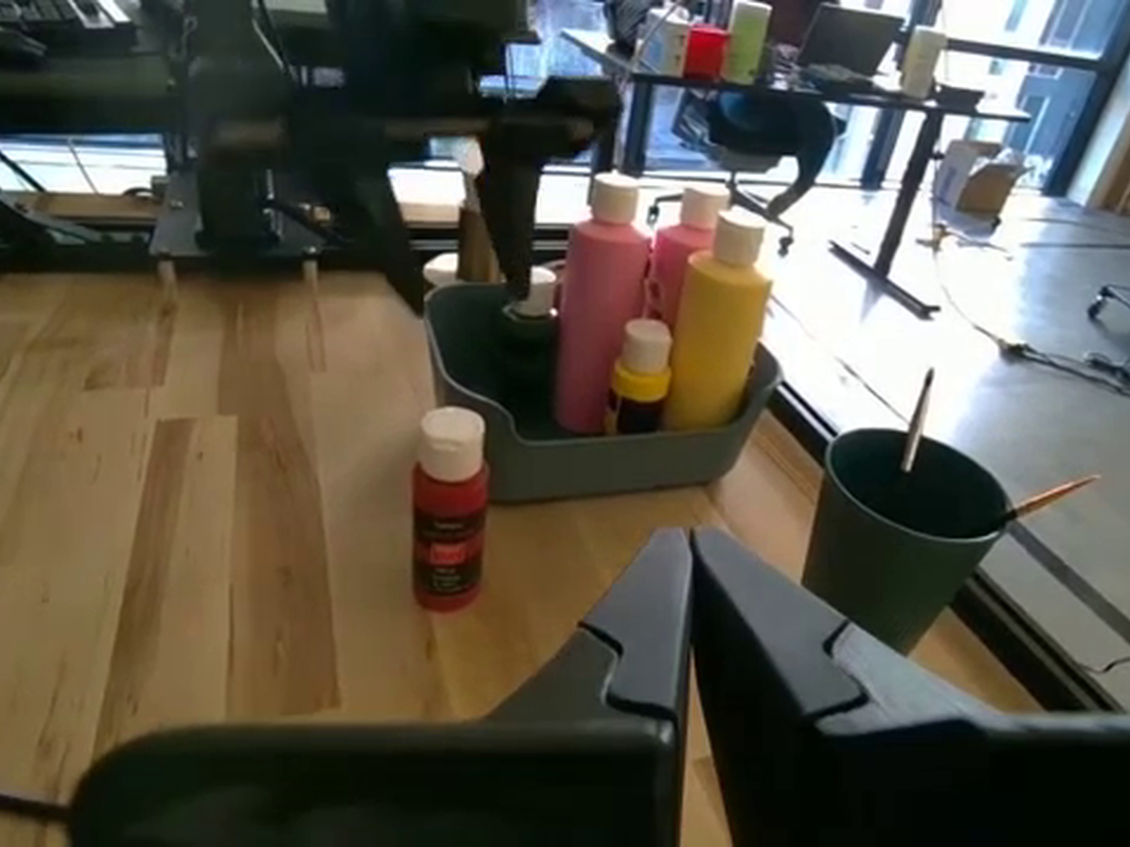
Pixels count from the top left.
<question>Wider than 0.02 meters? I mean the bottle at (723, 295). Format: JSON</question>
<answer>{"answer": true}</answer>
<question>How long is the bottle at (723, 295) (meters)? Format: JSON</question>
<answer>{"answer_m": 0.129}</answer>
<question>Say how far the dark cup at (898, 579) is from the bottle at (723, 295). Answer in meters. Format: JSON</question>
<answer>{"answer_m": 0.176}</answer>
